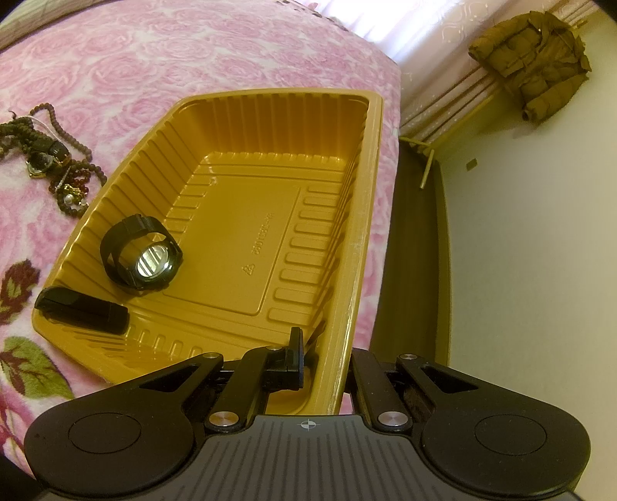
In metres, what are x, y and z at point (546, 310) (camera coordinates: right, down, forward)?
(0.861, 0.157, 0.761)

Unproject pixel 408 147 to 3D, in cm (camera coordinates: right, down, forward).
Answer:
(70.4, -83.3, 180.3)

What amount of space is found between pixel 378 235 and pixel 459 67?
164.1 cm

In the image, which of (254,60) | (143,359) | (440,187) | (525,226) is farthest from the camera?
(440,187)

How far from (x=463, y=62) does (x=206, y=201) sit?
1.795 m

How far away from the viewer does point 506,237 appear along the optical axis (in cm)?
108.7

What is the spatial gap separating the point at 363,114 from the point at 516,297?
3.537 ft

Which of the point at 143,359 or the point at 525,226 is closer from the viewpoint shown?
the point at 143,359

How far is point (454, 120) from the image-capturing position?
4.869 feet

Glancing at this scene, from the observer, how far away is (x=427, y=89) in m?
1.440

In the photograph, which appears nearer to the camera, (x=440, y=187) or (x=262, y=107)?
(x=262, y=107)

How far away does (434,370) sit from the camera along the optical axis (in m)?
0.076

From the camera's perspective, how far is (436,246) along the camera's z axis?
152.3 cm

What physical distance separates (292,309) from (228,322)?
0.147 feet

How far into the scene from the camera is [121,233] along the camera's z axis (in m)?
0.172

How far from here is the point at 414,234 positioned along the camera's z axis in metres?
1.467

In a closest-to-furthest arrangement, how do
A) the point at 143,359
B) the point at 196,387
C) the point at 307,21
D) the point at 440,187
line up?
1. the point at 196,387
2. the point at 143,359
3. the point at 307,21
4. the point at 440,187

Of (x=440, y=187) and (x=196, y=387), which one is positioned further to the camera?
(x=440, y=187)

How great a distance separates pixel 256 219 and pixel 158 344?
0.125m

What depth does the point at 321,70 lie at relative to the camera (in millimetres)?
562

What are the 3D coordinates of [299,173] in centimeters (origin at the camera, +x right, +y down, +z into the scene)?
(-0.7, -8.5, 25.3)

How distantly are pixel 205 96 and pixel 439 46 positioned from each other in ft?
5.465

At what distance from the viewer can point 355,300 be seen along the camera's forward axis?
0.390ft
